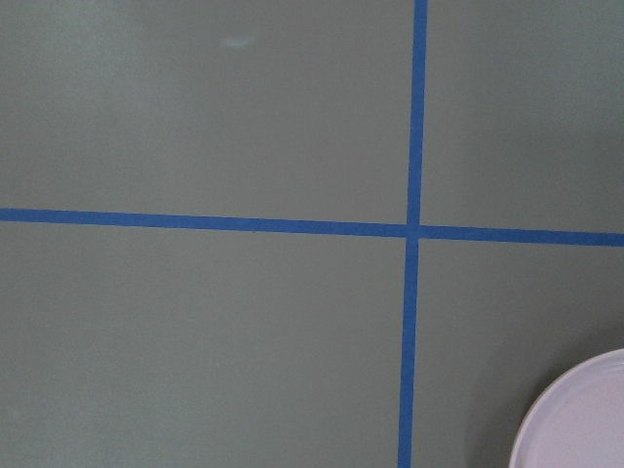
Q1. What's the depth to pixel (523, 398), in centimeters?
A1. It's about 34.8 centimeters away.

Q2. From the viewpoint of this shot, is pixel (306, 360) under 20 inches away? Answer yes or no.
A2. Yes

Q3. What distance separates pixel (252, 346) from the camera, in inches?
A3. Estimated at 14.1 inches.

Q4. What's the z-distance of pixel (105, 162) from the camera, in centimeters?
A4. Roughly 36.3 centimeters from the viewpoint.

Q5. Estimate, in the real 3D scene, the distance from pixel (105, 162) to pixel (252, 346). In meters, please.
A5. approx 0.188 meters

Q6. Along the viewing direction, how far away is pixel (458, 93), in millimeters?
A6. Maybe 351 millimeters.

